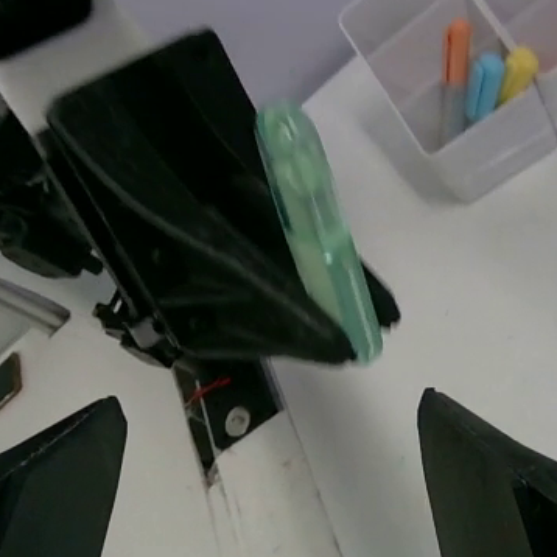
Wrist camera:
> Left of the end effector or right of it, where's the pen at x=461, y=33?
right
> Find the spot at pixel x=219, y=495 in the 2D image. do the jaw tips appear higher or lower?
higher
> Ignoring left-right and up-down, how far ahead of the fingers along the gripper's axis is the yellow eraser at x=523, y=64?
33.5 cm
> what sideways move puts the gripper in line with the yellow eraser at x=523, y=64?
16.9 cm right
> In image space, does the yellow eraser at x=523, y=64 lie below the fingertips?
no
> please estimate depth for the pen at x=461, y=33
43.9 cm
